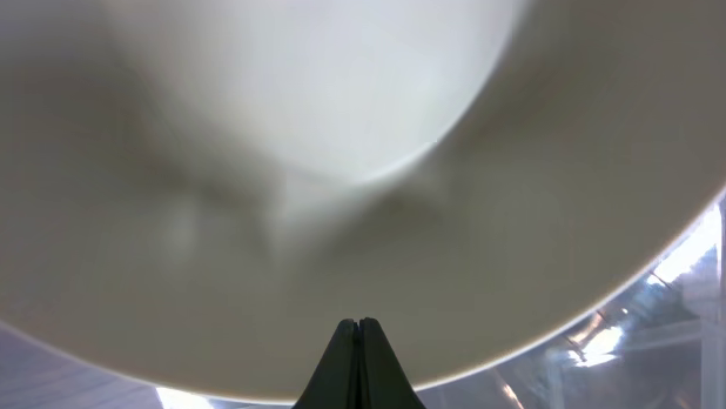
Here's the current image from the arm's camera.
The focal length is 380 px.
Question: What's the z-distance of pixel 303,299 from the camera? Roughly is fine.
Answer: 12 cm

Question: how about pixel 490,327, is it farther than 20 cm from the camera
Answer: No

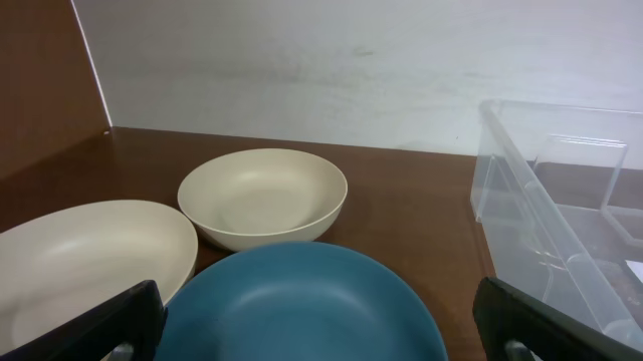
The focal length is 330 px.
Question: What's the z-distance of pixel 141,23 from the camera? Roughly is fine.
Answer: 58 cm

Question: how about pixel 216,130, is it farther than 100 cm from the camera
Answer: No

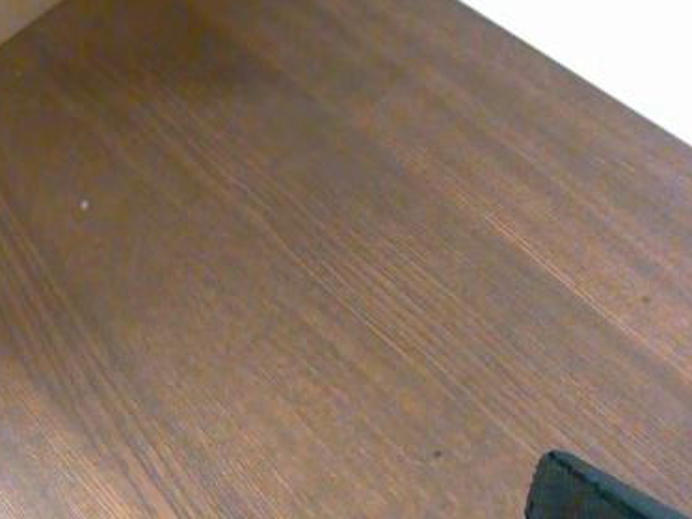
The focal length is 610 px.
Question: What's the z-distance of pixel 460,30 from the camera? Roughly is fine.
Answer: 49 cm

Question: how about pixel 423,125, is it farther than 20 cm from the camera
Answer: Yes

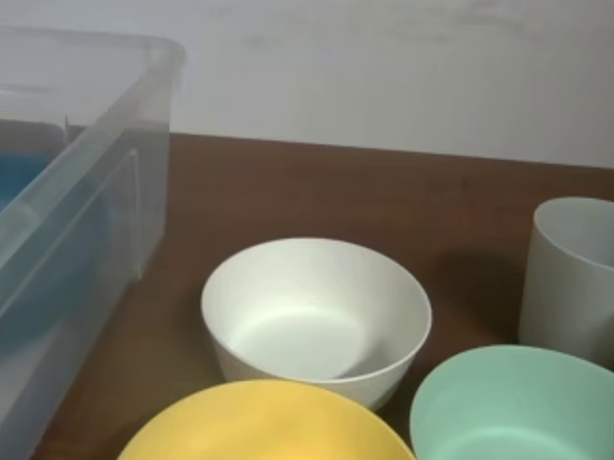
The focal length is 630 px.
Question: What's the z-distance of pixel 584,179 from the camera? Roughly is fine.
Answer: 59 cm

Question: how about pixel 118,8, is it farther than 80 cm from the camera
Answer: No

